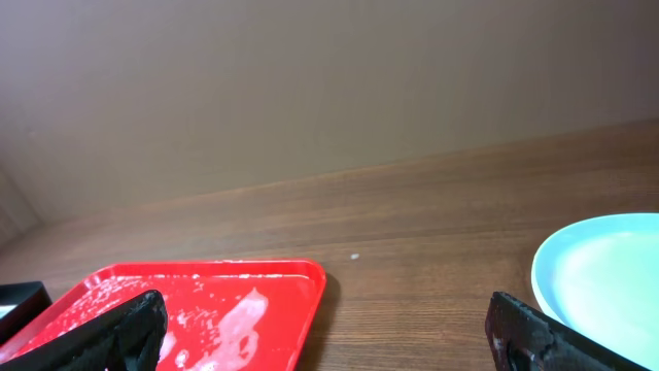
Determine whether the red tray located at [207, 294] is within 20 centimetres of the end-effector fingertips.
no

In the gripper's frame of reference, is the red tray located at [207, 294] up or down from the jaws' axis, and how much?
22.3 centimetres down

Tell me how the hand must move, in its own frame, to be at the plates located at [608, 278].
23.8 centimetres right, then 11.8 centimetres down, then 15.2 centimetres forward

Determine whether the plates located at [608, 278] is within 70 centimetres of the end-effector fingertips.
yes

